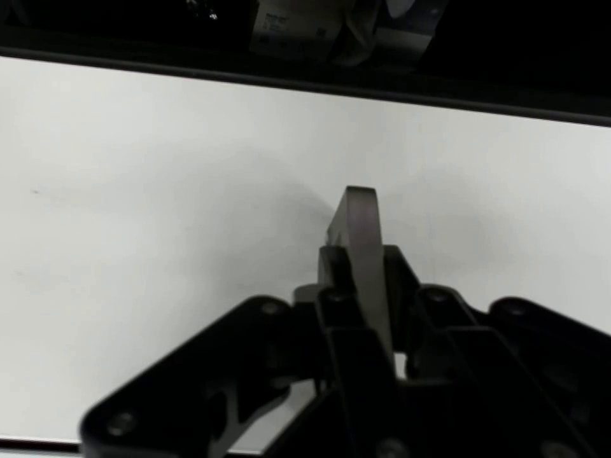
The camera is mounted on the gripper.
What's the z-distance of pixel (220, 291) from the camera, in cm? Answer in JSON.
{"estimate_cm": 18.0}

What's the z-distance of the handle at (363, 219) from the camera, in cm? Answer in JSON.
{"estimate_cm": 16.7}

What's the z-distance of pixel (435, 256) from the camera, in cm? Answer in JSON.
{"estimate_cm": 20.3}

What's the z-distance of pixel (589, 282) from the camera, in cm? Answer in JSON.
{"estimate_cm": 20.8}

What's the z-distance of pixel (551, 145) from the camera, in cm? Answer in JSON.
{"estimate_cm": 24.3}

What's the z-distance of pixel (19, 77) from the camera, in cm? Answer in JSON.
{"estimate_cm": 21.3}

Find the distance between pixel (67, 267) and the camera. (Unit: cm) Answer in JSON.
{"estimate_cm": 17.4}

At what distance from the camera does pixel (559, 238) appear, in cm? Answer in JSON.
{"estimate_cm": 21.7}

